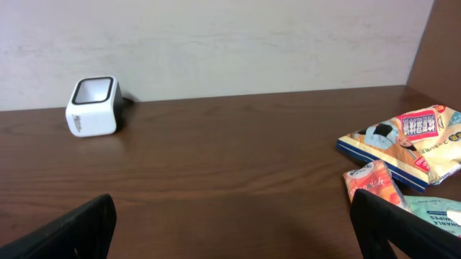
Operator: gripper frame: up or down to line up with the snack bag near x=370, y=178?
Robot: down
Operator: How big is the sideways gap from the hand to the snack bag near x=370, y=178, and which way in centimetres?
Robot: 18.2 right
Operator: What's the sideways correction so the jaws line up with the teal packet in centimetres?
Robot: 22.9 right
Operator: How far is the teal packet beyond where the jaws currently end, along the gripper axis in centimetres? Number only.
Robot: 13.2
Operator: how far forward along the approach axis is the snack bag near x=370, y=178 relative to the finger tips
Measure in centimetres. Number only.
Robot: 17.5
